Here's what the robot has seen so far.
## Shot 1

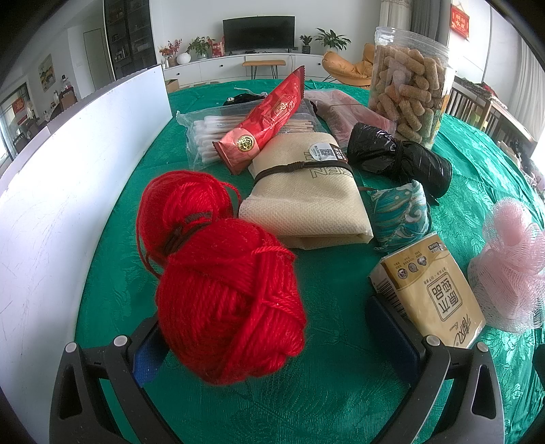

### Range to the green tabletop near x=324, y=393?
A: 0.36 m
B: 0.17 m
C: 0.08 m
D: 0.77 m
C

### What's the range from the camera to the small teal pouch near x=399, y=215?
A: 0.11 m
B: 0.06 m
A

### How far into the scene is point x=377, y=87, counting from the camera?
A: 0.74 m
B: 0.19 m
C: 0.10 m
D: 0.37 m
B

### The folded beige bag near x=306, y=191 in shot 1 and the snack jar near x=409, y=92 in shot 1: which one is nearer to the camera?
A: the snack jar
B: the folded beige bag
B

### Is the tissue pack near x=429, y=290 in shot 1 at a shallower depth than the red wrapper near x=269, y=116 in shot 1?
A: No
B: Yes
B

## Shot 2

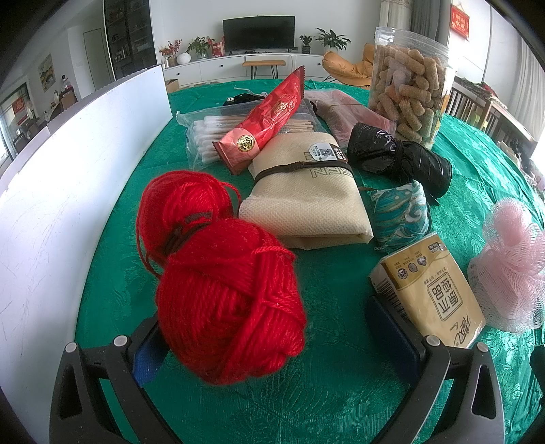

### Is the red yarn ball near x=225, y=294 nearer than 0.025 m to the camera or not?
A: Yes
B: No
B

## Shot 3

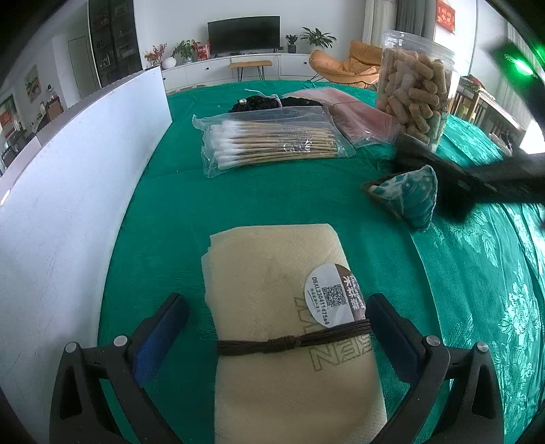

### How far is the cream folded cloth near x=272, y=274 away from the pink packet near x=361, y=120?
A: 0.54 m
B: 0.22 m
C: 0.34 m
B

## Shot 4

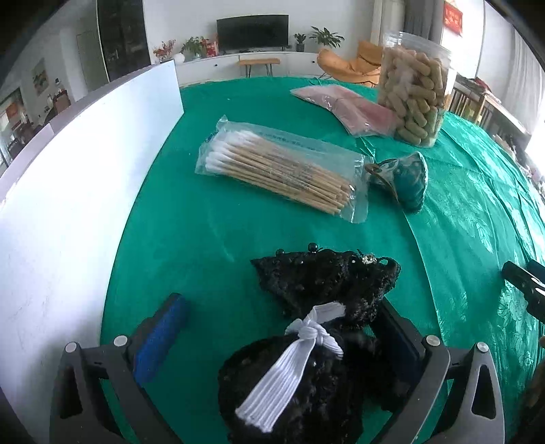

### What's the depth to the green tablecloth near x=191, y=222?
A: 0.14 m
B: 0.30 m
A

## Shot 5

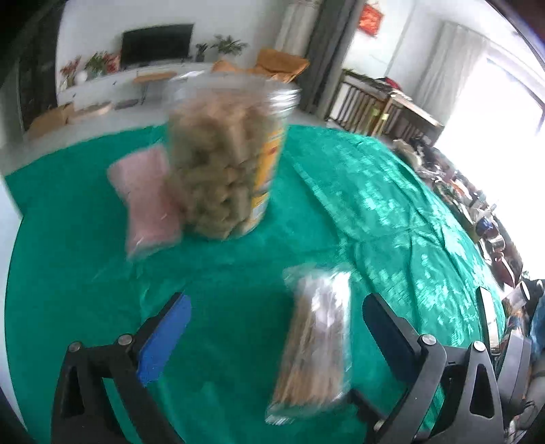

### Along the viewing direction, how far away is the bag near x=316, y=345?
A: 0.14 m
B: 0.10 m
A

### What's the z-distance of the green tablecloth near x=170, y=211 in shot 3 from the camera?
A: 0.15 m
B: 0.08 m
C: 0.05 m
A

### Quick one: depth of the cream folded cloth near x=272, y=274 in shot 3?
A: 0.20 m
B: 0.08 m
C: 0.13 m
B

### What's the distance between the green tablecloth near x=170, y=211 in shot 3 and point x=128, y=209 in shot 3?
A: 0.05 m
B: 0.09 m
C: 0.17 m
A

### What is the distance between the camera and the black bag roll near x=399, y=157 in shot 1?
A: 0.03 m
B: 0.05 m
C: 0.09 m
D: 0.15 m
D

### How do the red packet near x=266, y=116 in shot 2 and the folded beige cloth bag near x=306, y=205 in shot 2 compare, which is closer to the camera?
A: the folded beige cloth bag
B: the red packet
A

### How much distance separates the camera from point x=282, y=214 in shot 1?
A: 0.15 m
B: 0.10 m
B

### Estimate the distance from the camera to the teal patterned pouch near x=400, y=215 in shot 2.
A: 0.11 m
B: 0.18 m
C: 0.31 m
A

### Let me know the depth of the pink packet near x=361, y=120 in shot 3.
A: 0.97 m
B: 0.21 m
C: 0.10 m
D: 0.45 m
B

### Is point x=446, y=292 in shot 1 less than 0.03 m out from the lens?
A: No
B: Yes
A

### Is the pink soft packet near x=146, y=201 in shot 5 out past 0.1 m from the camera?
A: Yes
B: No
A

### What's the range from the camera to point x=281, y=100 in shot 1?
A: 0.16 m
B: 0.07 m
A

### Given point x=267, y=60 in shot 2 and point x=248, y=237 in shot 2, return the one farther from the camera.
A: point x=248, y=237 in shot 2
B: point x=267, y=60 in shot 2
B

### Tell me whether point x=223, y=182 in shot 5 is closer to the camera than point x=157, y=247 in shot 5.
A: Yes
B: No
A

